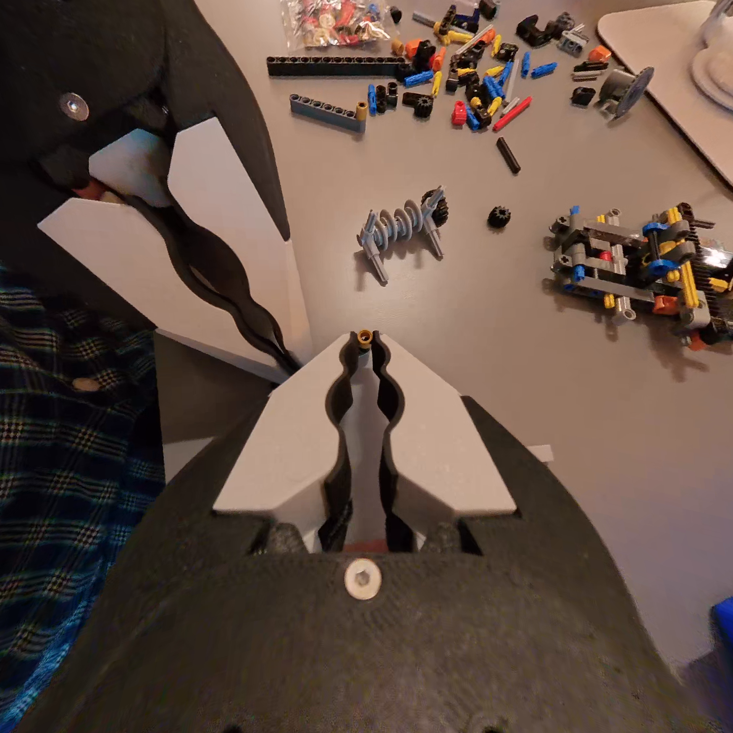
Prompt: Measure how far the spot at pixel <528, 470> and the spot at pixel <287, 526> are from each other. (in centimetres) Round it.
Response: about 6 cm

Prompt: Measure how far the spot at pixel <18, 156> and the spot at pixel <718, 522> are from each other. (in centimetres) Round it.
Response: about 31 cm

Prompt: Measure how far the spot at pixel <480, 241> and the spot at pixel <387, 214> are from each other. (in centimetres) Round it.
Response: about 7 cm

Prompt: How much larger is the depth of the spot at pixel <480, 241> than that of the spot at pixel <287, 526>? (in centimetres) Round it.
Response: about 14 cm

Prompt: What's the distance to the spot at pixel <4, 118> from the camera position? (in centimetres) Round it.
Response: about 8 cm

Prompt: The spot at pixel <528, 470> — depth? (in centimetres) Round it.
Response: about 7 cm

